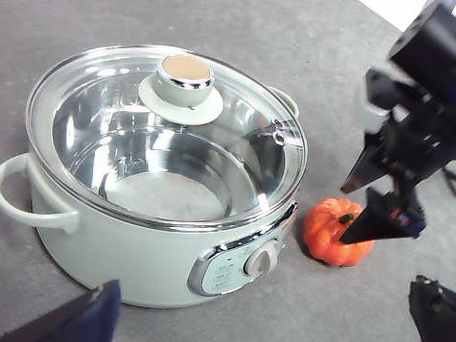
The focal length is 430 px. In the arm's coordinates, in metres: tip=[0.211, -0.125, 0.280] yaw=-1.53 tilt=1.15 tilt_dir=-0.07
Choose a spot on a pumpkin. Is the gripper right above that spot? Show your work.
Pumpkin: at (334, 233)
Where the gripper would land: below the image
Error right in the image ~ 0.133 m
Error up in the image ~ 0.237 m
Image right, in the arm's axes = (cos(yaw), sin(yaw)) = (cos(-1.53), sin(-1.53)) = (0.041, -0.999)
Image up, in the arm's axes = (-sin(yaw), cos(yaw)) = (0.999, 0.041)
Move = error right * image right + error up * image up = 0.133 * (0.041, -0.999) + 0.237 * (0.999, 0.041) = (0.242, -0.123) m
Target = tip + move = (0.211, -0.125) + (0.242, -0.123) = (0.453, -0.248) m
Distance to move = sqrt(0.242**2 + (-0.123)**2) = 0.271 m
Lined up (within 0.02 m)? 0.271 >= 0.02, so no
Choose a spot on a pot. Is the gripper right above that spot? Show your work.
Pot: at (156, 233)
Where the gripper would land: below the image
Error right in the image ~ -0.049 m
Error up in the image ~ 0.134 m
Image right, in the arm's axes = (cos(yaw), sin(yaw)) = (cos(-1.53), sin(-1.53)) = (0.041, -0.999)
Image up, in the arm's axes = (-sin(yaw), cos(yaw)) = (0.999, 0.041)
Move = error right * image right + error up * image up = -0.049 * (0.041, -0.999) + 0.134 * (0.999, 0.041) = (0.132, 0.054) m
Target = tip + move = (0.211, -0.125) + (0.132, 0.054) = (0.343, -0.071) m
Distance to move = sqrt(0.132**2 + 0.054**2) = 0.143 m
Lined up (within 0.02 m)? 0.143 >= 0.02, so no
